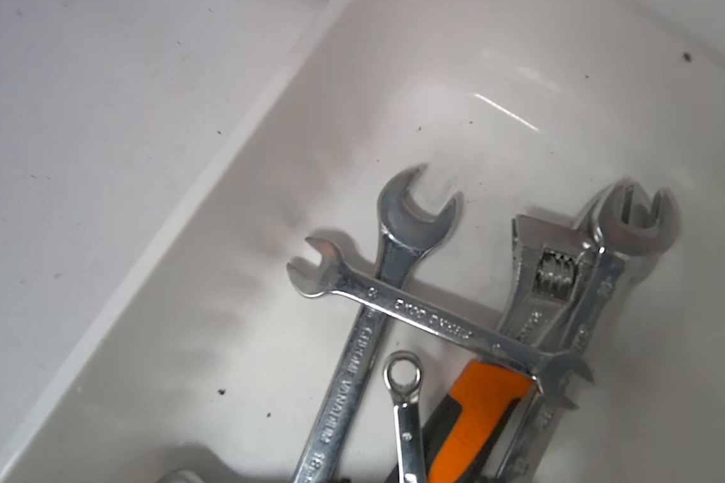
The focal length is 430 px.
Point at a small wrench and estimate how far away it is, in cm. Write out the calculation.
Location: (549, 367)
Edge pixels: (316, 268), (564, 382)
Span in the image = √((564 - 316)² + (382 - 268)²) = 273 px
Actual span ≈ 10.2 cm
Depth = focal length × actual span / span in the image = 430 × 10.2 / 273 = 16.1 cm
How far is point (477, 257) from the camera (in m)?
0.177
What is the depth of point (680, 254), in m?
0.177
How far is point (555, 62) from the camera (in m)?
0.190
